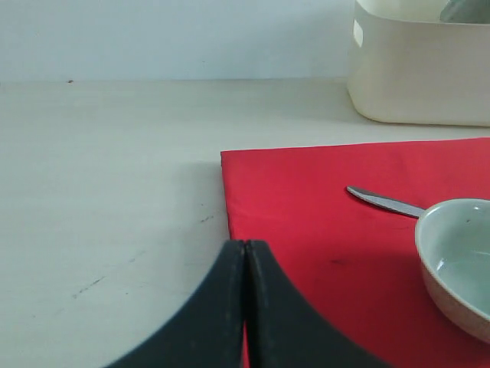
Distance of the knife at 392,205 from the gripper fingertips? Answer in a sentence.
It measures 28.1 cm.

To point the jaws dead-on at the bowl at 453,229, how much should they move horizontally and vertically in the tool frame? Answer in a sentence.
Move the gripper 16.6 cm right and 8.1 cm down.

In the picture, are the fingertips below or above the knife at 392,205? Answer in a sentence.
The fingertips appear below the knife at 392,205 in the picture.

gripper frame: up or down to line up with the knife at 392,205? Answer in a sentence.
Go down.

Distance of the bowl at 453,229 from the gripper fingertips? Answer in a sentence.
It measures 24.8 cm.

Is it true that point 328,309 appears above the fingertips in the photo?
No.

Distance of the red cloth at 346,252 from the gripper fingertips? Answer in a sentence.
It measures 22.5 cm.

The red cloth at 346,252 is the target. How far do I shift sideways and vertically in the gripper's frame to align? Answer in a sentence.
Move 8.6 cm right and 11.0 cm down.

